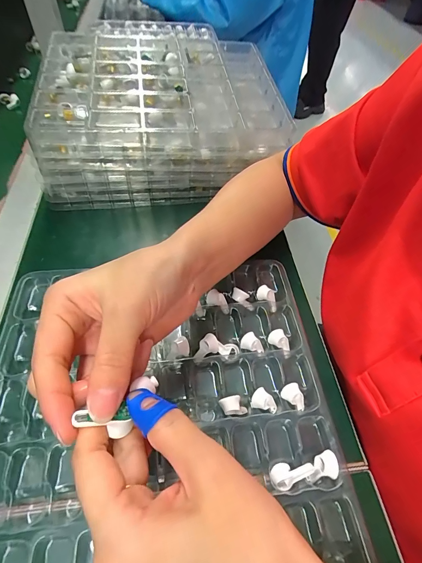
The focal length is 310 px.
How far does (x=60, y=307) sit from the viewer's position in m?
0.170

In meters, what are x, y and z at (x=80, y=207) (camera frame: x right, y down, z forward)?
(-0.162, -0.093, 0.392)

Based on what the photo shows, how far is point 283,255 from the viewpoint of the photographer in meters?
0.345

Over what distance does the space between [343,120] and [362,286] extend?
143 mm

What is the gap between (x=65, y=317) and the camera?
0.558 feet

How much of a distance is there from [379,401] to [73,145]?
36.5 centimetres

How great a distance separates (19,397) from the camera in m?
0.240

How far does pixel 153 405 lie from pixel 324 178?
0.233m

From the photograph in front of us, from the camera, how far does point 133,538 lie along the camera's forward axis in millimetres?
112

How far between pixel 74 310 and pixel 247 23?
0.952m

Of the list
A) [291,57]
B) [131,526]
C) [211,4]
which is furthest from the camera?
[291,57]

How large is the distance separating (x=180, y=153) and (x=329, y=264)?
20.8 cm

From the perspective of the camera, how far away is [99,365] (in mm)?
152

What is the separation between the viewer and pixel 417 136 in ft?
0.716

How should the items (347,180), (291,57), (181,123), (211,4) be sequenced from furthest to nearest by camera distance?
(291,57) → (211,4) → (181,123) → (347,180)

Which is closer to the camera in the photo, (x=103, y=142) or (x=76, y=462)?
(x=76, y=462)

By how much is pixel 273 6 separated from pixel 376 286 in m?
0.915

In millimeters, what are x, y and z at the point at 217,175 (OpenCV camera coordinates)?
(8, -131, 390)

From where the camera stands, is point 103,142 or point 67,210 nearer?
point 103,142

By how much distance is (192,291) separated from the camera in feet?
0.687

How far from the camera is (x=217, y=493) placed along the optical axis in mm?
124

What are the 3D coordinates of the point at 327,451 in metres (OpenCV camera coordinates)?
(0.083, 0.121, 0.223)

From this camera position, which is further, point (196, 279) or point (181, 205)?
point (181, 205)
